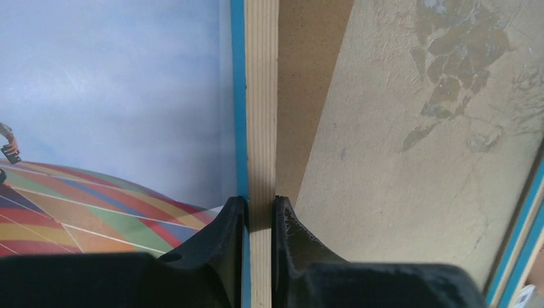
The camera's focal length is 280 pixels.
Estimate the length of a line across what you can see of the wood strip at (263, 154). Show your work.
True size ~ 1.4 cm
Edges: (247, 154), (275, 154)
Apparent size = 275 - 247 = 28 px
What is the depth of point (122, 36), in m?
0.108
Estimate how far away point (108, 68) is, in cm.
11.0
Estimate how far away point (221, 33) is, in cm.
12.2
